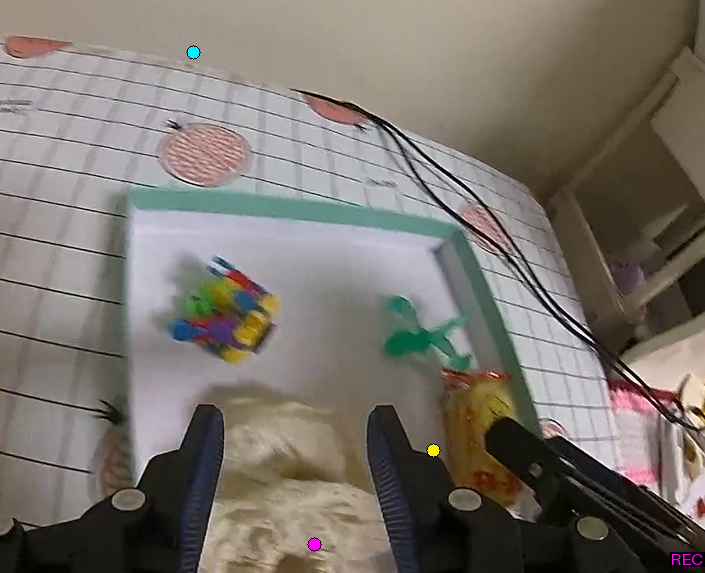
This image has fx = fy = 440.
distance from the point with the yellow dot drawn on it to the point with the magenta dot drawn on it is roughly 0.115 m
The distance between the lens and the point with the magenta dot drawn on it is 0.142 m.
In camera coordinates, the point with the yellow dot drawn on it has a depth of 0.240 m.
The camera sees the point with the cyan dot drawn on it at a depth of 0.375 m.
